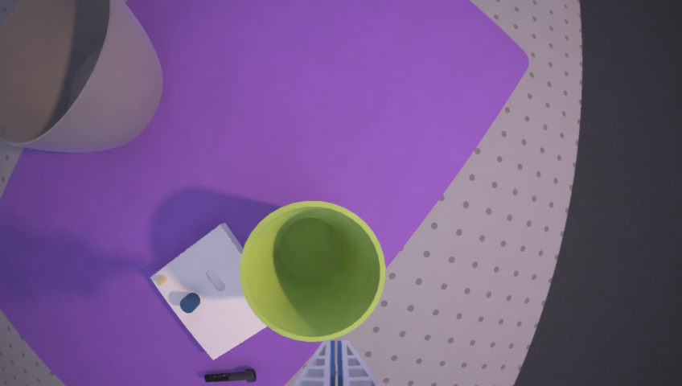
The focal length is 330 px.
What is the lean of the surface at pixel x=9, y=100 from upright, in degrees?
1 deg
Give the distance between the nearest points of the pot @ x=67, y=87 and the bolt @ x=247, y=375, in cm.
21 centimetres
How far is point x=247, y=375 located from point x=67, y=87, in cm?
31 centimetres
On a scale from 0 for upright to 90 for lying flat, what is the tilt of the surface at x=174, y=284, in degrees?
90 deg
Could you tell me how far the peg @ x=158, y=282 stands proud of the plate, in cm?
1 centimetre
